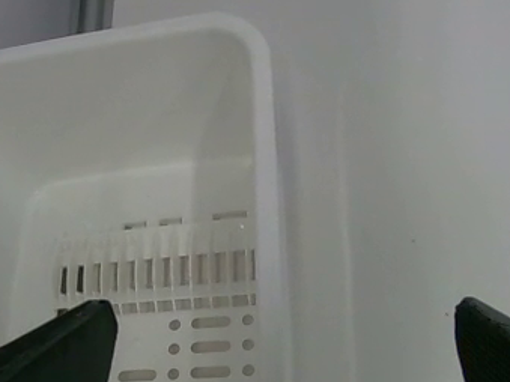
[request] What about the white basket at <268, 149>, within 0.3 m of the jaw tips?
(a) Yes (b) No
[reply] a
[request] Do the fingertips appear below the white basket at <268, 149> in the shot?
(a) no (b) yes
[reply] b
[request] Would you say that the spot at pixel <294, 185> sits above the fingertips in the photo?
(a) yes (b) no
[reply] a
